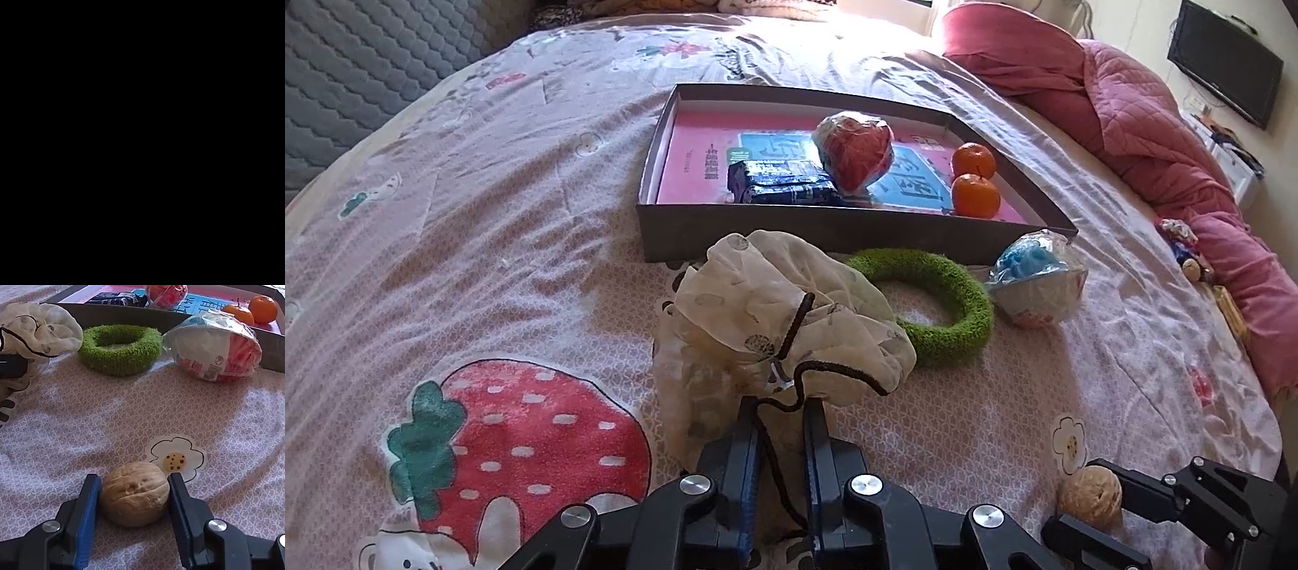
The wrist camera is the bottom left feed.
The width of the walnut @ (135, 499) is 0.031 meters.
